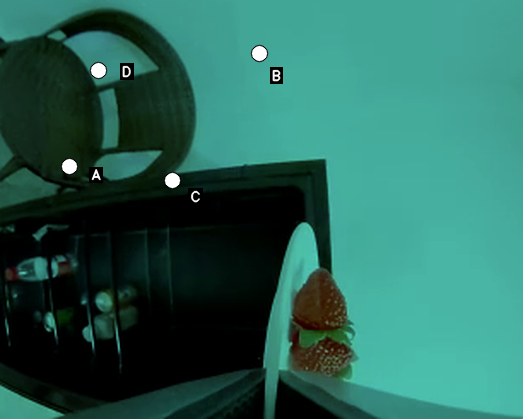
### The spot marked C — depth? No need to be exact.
38 cm

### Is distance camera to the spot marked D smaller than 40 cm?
no

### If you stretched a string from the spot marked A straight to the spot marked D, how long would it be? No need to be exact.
38 cm

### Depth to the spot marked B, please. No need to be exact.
89 cm

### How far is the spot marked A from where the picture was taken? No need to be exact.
65 cm

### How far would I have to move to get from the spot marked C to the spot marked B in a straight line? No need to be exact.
74 cm

